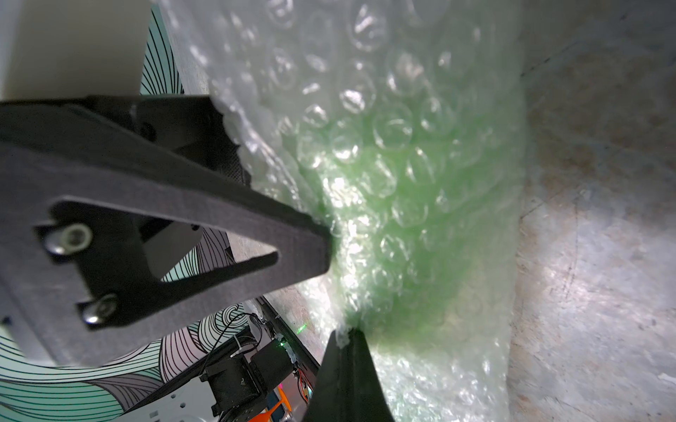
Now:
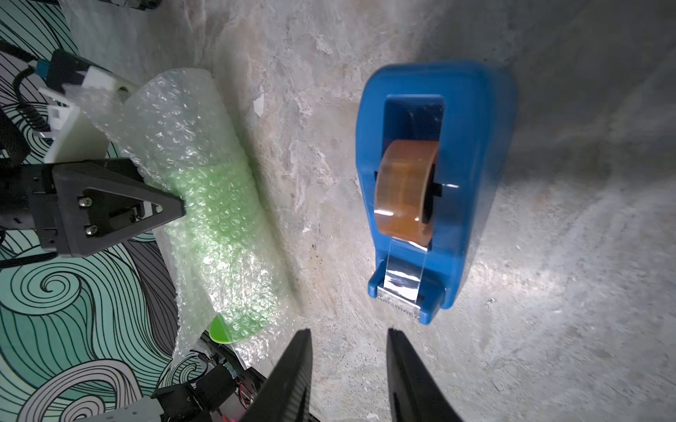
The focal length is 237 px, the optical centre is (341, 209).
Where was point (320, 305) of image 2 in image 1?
out of view
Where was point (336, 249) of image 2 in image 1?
out of view
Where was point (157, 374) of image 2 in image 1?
hidden
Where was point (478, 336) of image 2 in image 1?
out of view
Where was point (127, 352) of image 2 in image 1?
hidden
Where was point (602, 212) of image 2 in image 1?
out of view
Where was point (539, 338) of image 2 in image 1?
out of view
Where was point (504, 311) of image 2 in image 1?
out of view
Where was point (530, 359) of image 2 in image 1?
out of view
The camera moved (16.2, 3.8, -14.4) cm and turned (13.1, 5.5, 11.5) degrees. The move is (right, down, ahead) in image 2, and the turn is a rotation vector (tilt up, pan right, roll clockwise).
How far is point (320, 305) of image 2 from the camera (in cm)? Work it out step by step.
In image 1: out of view, so can't triangulate
Depth by eye ≈ 24.9 cm
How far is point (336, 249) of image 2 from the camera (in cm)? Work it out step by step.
In image 1: out of view, so can't triangulate
Depth by eye ≈ 20.7 cm
